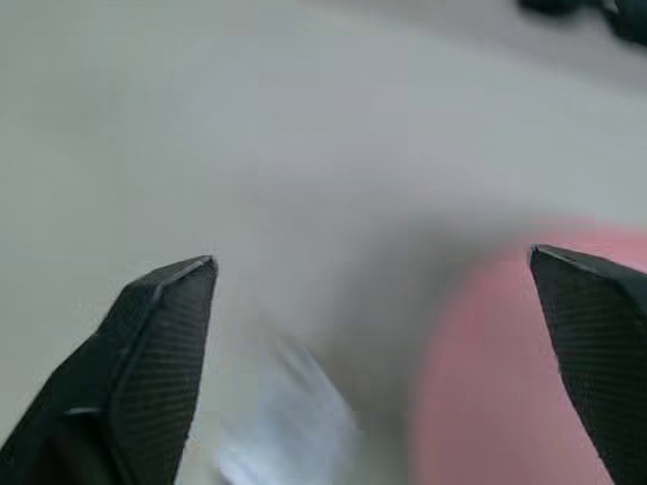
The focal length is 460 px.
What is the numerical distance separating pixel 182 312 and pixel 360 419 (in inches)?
4.62

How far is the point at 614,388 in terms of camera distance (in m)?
0.07

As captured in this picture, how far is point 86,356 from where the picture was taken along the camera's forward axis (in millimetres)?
63

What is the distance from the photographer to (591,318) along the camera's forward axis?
3.07 inches

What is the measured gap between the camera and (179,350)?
77 millimetres

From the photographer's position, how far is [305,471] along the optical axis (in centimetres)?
16.8

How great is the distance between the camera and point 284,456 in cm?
17.2

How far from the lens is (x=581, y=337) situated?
8.1 centimetres

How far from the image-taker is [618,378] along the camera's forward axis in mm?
70

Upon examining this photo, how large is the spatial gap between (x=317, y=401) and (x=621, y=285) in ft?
0.44

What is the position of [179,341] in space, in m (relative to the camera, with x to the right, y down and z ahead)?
(-0.024, 0.017, 0.077)

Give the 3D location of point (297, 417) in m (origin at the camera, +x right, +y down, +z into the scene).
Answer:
(-0.010, 0.068, 0.180)

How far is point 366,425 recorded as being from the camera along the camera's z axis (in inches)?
6.86

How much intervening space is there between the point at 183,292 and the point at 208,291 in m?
0.02

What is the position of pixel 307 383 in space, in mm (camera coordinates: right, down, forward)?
(-6, 57, 187)
